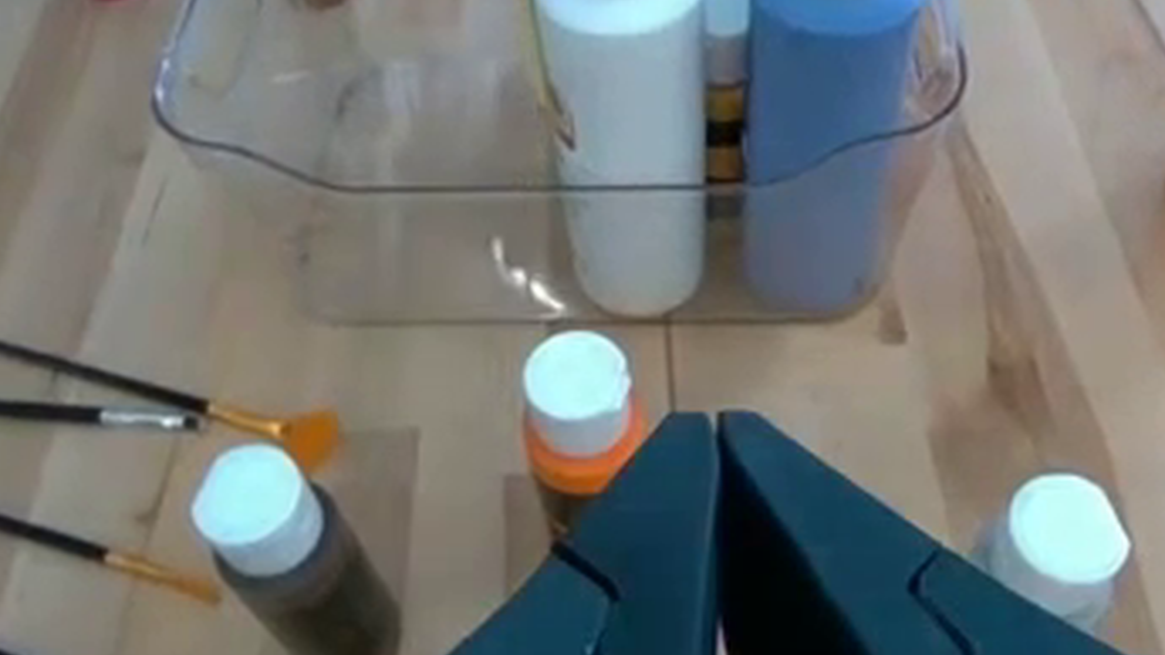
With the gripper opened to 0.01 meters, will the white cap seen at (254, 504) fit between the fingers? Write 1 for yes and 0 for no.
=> 0
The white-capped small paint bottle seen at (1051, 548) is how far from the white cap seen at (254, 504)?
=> 0.19 meters
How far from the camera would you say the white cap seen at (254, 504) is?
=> 0.26 meters
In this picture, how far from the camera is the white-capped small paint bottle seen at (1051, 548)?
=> 0.24 meters
